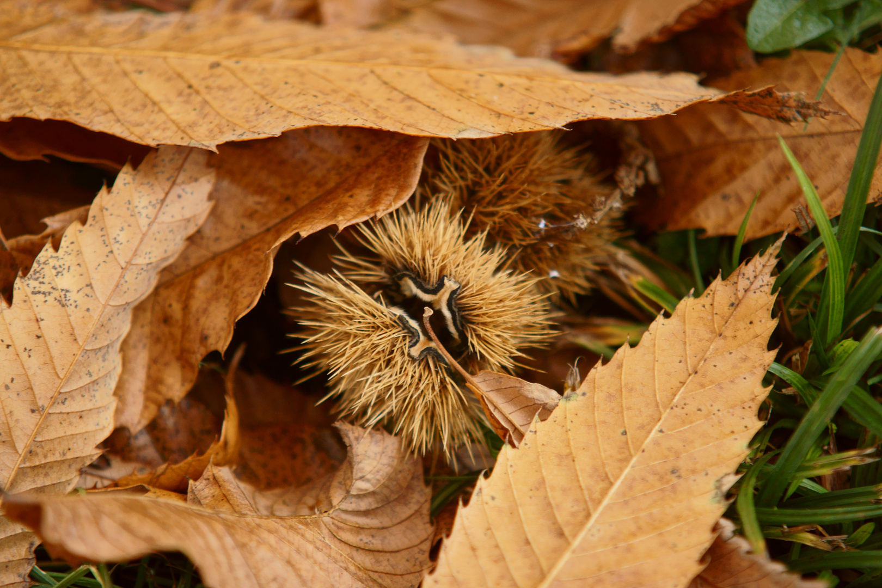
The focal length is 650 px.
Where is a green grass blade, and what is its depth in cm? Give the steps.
Pixel: (833, 255)
Endpoints: (779, 135), (838, 334)
Span in the image = sqrt((838 - 779)^2 + (334 - 135)^2) = 208 px
Physical span: about 4.8 cm
Distance from the camera = focal length * physical span / span in the image = 650 * 4.8 / 208 = 15.0 cm
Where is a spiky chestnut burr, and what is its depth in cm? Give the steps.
Pixel: (396, 336)
Endpoints: (336, 406), (500, 247)
Span in the image = sqrt((500 - 336)^2 + (406 - 247)^2) = 228 px
Physical span: about 5.5 cm
Distance from the camera = focal length * physical span / span in the image = 650 * 5.5 / 228 = 15.7 cm
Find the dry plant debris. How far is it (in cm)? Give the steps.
Pixel: (254, 243)
Endpoints: (116, 421), (371, 129)
Span in the image = sqrt((371 - 116)^2 + (421 - 129)^2) = 388 px
Physical span: about 9.9 cm
Distance from the camera = focal length * physical span / span in the image = 650 * 9.9 / 388 = 16.6 cm
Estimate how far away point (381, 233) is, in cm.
15.9
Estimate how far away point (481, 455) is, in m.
0.175
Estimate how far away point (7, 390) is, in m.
0.147
